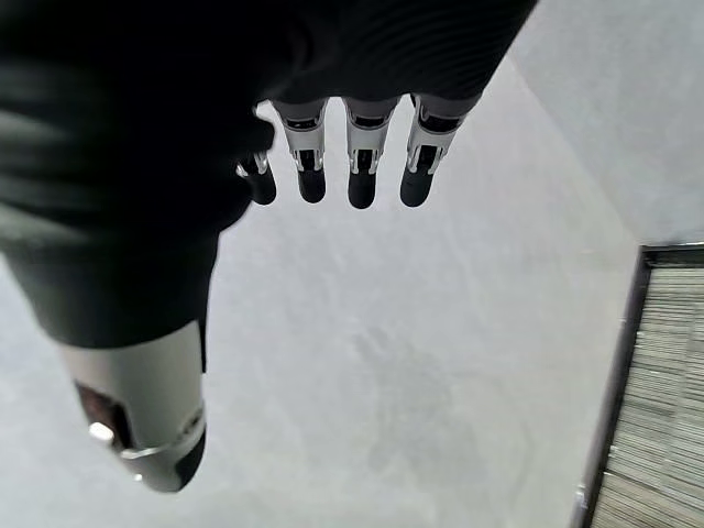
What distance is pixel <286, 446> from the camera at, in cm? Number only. 34.8
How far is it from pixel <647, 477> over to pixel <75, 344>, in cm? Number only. 78.8
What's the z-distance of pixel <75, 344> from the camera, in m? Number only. 0.065
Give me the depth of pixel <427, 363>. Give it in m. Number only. 0.425
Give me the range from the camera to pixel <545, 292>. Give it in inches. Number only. 20.5
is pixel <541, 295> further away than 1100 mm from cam no
